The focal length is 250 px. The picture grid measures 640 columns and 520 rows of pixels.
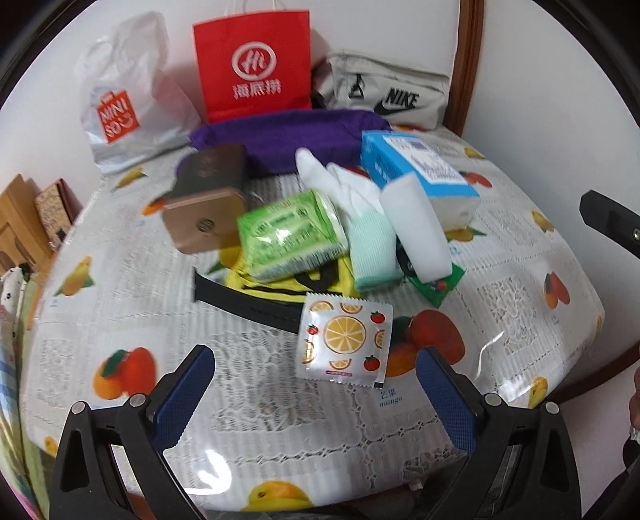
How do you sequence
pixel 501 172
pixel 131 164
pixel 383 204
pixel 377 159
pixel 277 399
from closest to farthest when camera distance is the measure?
pixel 277 399 < pixel 383 204 < pixel 377 159 < pixel 131 164 < pixel 501 172

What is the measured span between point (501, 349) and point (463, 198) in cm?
15.6

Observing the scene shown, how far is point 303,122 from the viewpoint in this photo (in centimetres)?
42.7

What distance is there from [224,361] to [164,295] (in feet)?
0.30

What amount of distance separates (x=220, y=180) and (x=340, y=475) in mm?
253

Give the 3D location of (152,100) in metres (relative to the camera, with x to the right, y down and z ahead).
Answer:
(-0.287, -0.311, 0.273)

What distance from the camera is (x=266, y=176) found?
0.31 metres

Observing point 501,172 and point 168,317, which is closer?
point 168,317

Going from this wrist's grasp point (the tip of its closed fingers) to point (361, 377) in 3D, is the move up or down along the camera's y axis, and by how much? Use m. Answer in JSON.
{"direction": "down", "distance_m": 0.034}

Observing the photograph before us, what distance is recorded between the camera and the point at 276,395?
153 mm

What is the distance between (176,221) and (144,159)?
0.34 m

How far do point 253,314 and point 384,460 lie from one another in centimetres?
14.2

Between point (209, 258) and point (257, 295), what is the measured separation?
8.2 cm

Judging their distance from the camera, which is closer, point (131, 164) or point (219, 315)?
point (219, 315)

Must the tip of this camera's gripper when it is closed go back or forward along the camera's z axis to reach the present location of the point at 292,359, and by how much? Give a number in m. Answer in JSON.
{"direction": "forward", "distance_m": 0.040}

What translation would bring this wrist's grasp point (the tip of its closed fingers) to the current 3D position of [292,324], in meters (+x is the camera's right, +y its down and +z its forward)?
(-0.017, -0.001, 0.045)

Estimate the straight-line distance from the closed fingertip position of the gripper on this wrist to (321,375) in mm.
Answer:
43

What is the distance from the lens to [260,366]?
0.17m

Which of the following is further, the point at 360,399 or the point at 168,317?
the point at 168,317

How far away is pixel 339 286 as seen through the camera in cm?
18.3

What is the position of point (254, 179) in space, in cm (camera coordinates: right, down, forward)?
(-8.3, -13.4, 30.8)

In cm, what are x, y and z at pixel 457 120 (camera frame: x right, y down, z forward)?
(46.3, -51.6, 58.5)

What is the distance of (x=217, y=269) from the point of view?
21.8cm

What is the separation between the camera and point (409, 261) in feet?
0.66

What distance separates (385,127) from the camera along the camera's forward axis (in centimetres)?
37.8

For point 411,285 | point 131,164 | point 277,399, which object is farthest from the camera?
point 131,164

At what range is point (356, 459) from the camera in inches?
4.97
